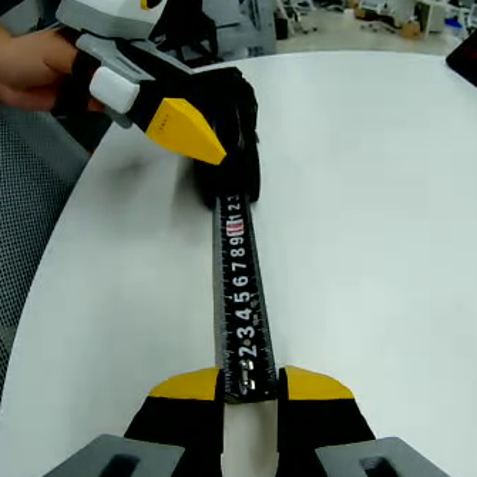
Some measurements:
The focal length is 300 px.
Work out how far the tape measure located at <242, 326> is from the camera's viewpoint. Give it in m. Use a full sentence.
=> The tape measure located at <242, 326> lies at roughly 0.139 m from the camera.
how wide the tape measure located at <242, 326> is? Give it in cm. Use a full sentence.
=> To fit around the tape measure located at <242, 326>, the fingers should spread 2.6 cm.
